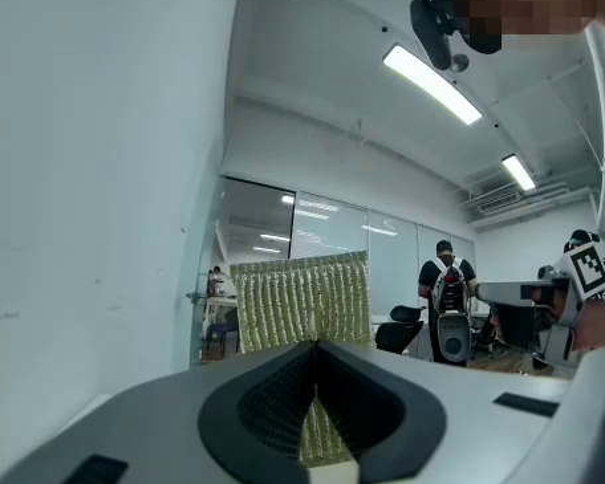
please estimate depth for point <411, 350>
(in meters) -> Maybe 2.641m.
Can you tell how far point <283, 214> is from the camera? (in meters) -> Roughly 2.559m from the viewpoint.
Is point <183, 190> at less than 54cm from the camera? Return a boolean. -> False
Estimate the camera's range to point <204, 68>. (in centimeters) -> Its depth is about 78.4cm.
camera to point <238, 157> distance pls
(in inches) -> The camera is 91.2in from point <238, 157>.
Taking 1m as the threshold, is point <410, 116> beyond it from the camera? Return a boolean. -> True
